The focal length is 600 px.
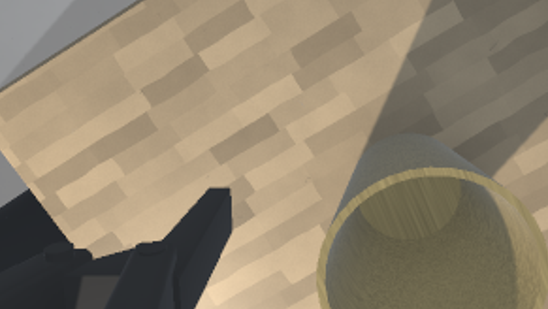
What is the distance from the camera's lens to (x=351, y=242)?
262mm

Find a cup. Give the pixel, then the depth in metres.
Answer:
(430,264), 0.274 metres

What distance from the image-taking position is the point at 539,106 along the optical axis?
27.3 centimetres

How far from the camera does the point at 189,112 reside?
0.966 ft

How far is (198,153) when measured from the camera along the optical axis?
300 mm

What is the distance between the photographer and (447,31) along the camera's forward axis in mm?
268

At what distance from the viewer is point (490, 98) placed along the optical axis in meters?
0.275
